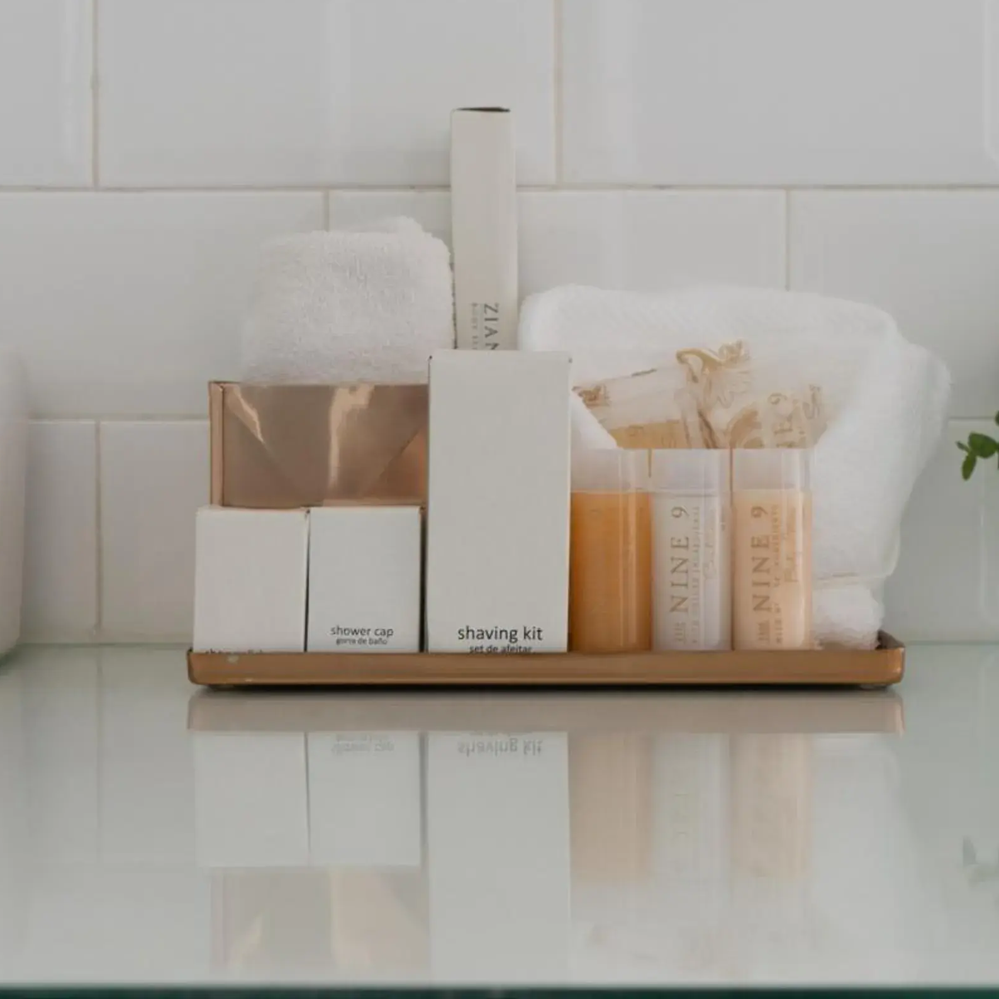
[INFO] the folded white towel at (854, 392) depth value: 1.011 m
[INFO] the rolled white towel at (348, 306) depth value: 0.982 m
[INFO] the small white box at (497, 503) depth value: 0.930 m
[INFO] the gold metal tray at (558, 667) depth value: 0.940 m
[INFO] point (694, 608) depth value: 0.955 m
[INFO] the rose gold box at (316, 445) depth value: 0.959 m
